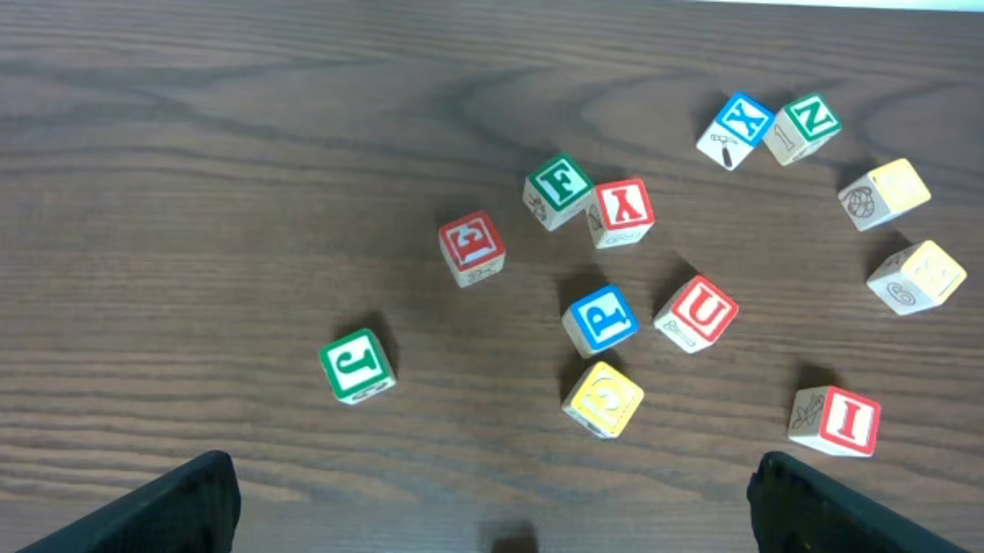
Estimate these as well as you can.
Would moving the green-edged cube at <352, 359> a bit to the left, as the camera sees it, bring it sideways closer to the block at <834, 424>?
=> no
If crop_x is updated from the green-edged cube at <352, 359>'s center x to the block at <834, 424>'s center x, does the crop move toward the left or right?
=> right
